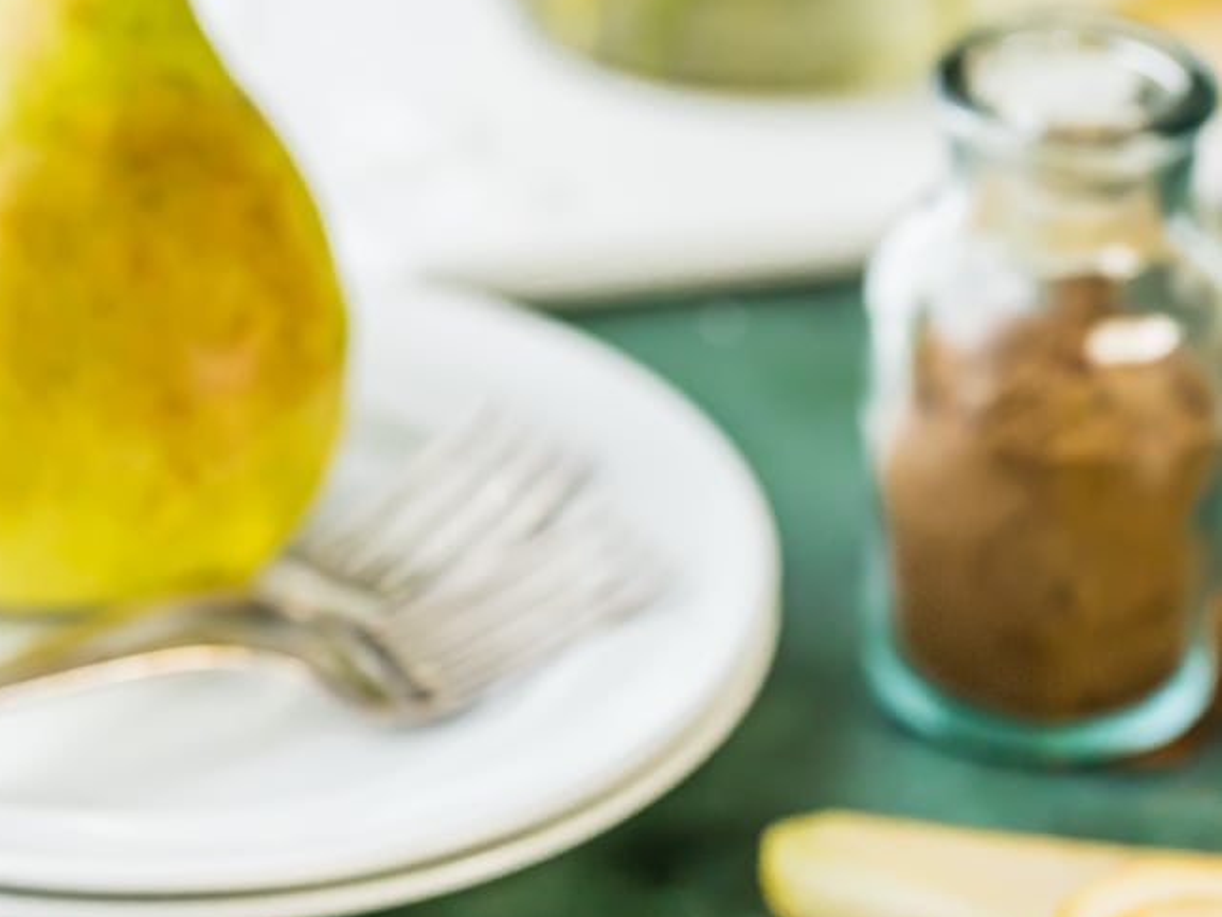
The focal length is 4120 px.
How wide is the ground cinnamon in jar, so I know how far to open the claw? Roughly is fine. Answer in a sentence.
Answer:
The breadth of the ground cinnamon in jar is about 49 millimetres.
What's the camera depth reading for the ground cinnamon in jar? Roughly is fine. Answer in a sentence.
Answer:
The depth at the ground cinnamon in jar is 636 millimetres.
